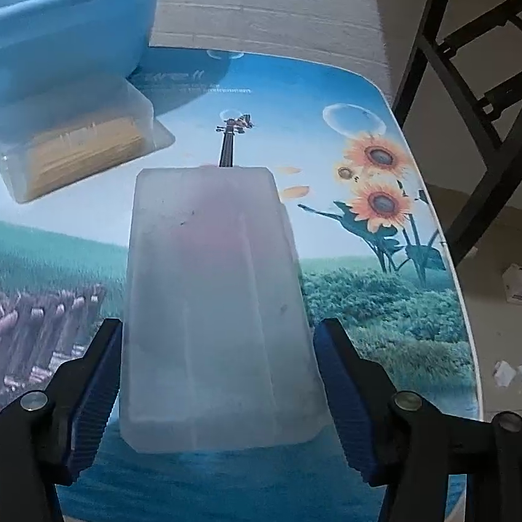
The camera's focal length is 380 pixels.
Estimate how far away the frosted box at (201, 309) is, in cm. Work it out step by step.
Real size ≈ 6.7 cm
Endpoints: (124, 313), (304, 305)
Apparent size = √((304 - 124)² + (313 - 305)²) = 180 px
Depth = focal length · real size / apparent size = 380 · 6.7 / 180 = 14.1 cm
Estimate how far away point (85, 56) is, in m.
0.201
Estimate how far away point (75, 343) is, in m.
0.134
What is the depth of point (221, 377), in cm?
12.0
